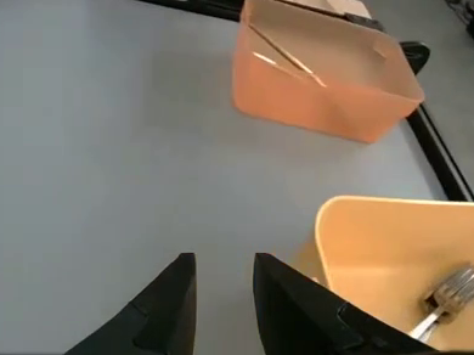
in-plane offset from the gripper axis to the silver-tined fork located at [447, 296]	right by 7.4 inches, down by 4.6 inches
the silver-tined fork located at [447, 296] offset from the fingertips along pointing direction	6.6 inches
